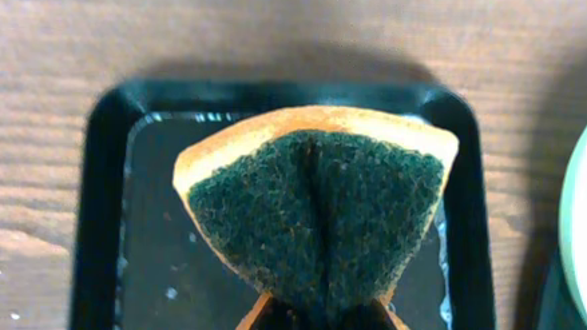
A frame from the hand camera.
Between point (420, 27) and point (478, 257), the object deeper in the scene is point (420, 27).
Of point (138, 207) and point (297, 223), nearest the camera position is point (297, 223).
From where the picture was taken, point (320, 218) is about 3.2 inches away.
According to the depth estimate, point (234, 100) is 9.0 inches from the camera.
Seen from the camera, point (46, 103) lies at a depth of 9.5 inches.
